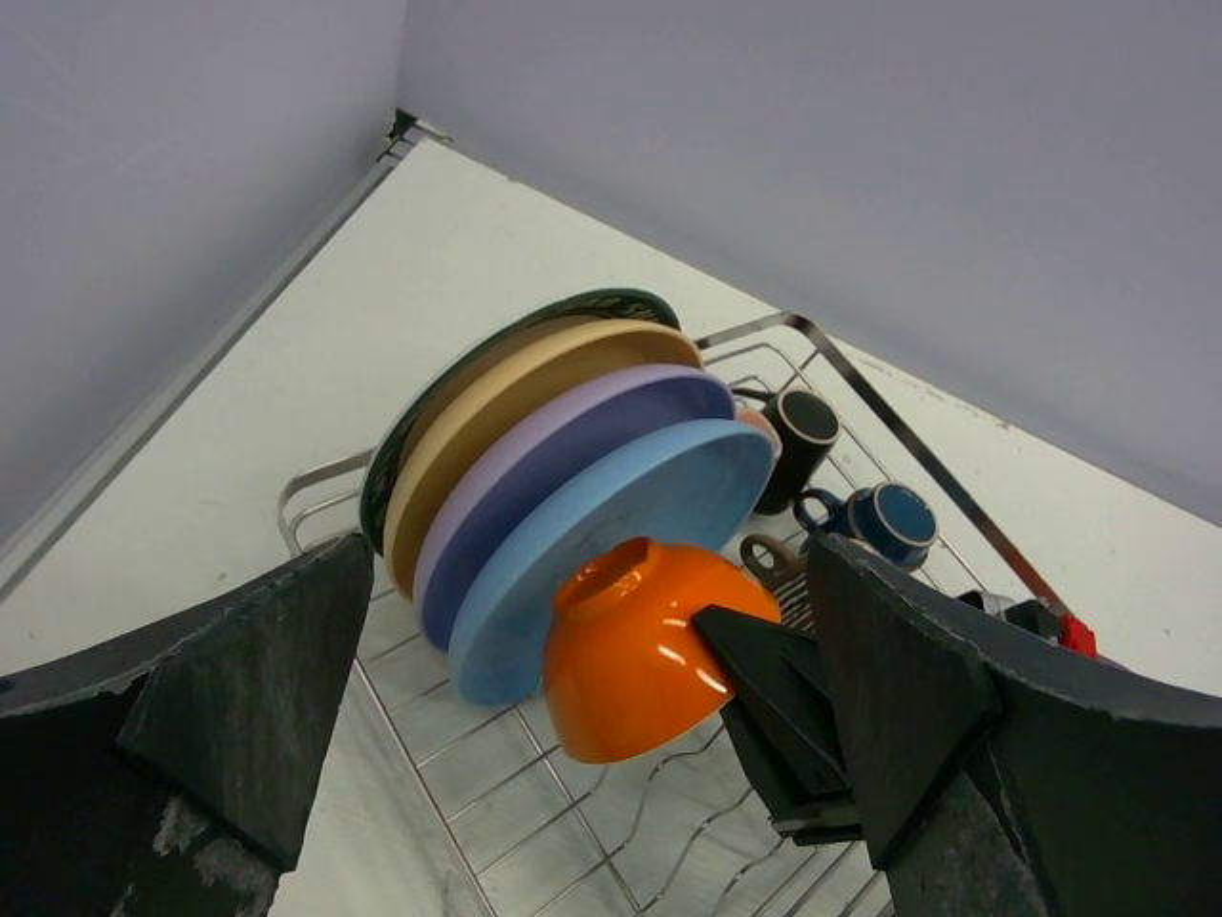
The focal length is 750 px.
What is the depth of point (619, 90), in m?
0.65
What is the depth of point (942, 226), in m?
0.67
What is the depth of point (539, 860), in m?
0.39
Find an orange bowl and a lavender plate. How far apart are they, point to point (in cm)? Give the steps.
Orange bowl: at (634, 679), depth ≈ 30.1 cm
Lavender plate: at (608, 411), depth ≈ 31.3 cm
Offset in the image plane ≈ 10.9 cm
Depth offset = 31.3 − 30.1 = 1.2 cm
Distance = √(offset in the image plane² + depth offset²) = √(10.9² + 1.2²) = 11.0 cm
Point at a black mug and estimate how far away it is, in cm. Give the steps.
Position in the image: (799, 415)
Opposite edges: (784, 390), (801, 492)
Size in the image = √((801 − 784)² + (492 − 390)²) = 103 px
Physical size ≈ 7.4 cm
Depth = focal length × physical size ÷ size in the image = 750 × 7.4 ÷ 103 = 53.9 cm
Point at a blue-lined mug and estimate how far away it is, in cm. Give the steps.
Position in the image: (888, 516)
Opposite edges: (811, 489), (935, 539)
Size in the image = √((935 − 811)² + (539 − 489)²) = 134 px
Physical size ≈ 9.3 cm
Depth = focal length × physical size ÷ size in the image = 750 × 9.3 ÷ 134 = 52.1 cm
